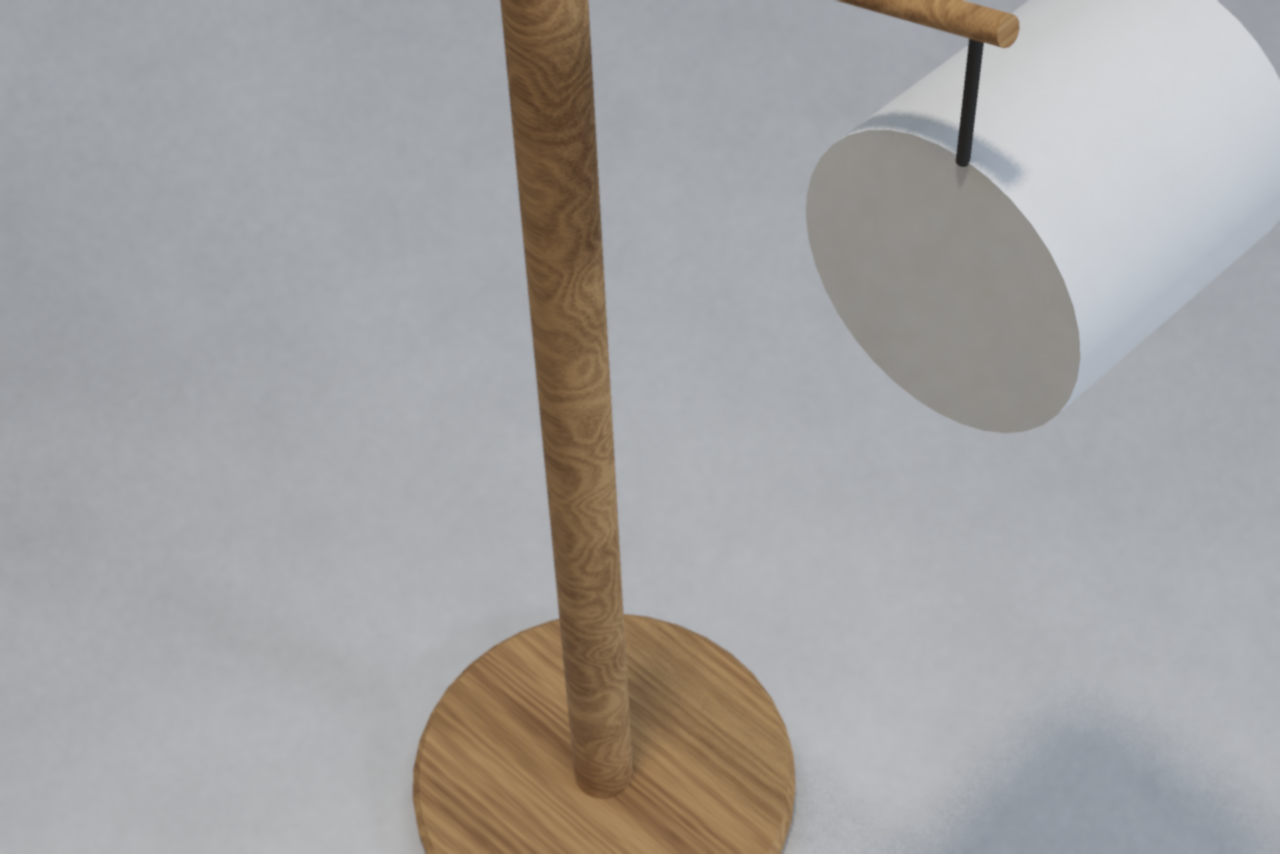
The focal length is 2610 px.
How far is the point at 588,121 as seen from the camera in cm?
72.7

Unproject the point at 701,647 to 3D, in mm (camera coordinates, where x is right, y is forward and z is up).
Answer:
(25, 1082, -91)

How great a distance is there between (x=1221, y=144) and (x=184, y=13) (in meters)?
0.795

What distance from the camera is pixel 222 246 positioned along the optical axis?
1233 millimetres

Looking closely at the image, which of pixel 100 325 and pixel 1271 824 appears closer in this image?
pixel 1271 824

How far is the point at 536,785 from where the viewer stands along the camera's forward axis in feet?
3.433

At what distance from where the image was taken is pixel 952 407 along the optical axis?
66.3 cm

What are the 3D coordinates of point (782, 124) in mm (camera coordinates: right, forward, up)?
(69, 1269, 147)

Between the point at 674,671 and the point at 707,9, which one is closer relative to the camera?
the point at 674,671

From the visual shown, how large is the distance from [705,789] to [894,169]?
466mm

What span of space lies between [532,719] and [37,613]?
224 millimetres

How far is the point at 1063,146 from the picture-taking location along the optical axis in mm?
614

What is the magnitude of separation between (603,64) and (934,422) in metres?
0.267

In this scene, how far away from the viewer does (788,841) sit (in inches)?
41.13

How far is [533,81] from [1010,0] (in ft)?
2.152

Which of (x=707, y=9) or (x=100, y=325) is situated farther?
(x=707, y=9)

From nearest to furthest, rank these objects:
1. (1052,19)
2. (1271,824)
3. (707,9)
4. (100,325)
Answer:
1. (1052,19)
2. (1271,824)
3. (100,325)
4. (707,9)

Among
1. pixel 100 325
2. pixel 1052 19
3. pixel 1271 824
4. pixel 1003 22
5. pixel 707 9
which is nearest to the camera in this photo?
pixel 1003 22

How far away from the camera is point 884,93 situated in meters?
1.280

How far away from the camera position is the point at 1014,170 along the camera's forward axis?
607mm

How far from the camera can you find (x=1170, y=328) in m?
1.191

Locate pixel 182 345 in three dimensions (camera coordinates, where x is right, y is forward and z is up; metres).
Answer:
(-0.210, 1.199, 0.037)

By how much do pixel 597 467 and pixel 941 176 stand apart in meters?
0.266
